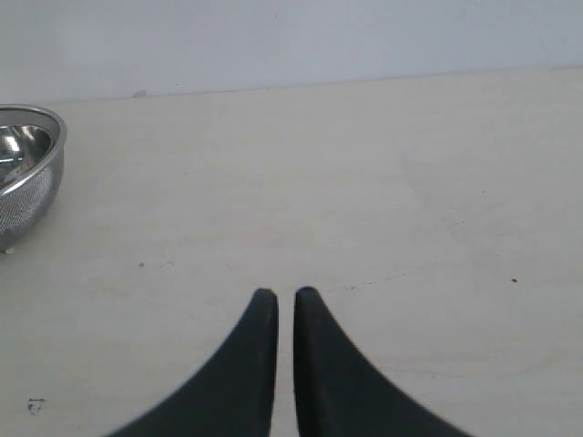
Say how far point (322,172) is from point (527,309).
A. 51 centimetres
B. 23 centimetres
B
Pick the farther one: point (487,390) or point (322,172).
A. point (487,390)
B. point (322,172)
B
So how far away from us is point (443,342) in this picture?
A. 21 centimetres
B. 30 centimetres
B
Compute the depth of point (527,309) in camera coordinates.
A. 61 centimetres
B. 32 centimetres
B
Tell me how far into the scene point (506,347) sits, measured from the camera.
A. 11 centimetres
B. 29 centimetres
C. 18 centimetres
B
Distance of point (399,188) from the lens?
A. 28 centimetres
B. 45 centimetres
B
